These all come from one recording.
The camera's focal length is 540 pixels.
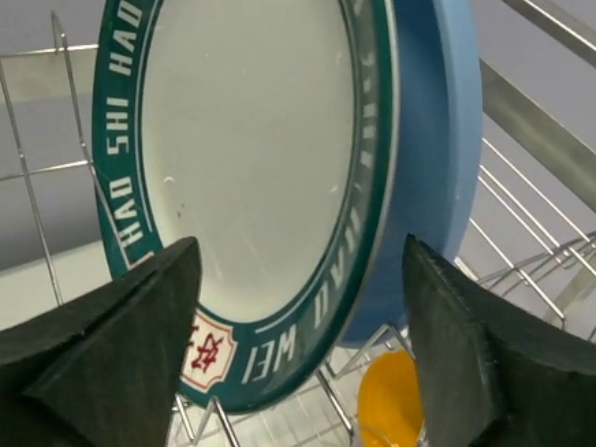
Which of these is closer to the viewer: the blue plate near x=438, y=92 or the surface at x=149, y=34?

the blue plate near x=438, y=92

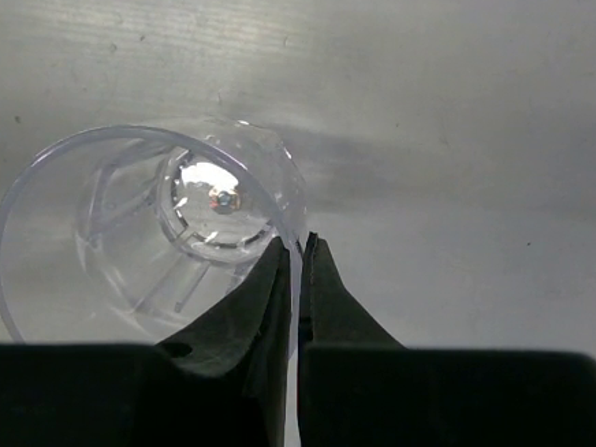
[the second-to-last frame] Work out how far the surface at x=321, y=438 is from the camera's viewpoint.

53.2 cm

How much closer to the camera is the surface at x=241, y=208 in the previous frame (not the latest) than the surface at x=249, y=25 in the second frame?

4.3 cm

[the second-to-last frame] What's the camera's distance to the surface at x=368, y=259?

13.0 cm

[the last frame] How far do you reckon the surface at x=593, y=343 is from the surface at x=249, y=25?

22.5 cm

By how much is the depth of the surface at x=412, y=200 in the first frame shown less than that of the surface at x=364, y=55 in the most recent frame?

9.7 cm

